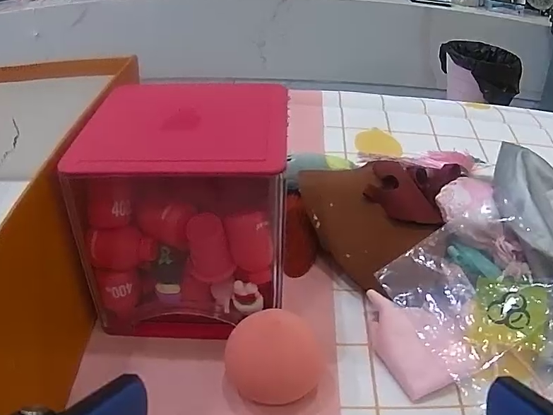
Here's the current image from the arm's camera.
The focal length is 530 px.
What's the distance to the red lid at (181, 131) from the camera position? Use inches. Just the number. 10.7
Looking at the picture, what's the actual width of the soft salmon ball at (275, 358)? Use inches. Just the number. 2.0
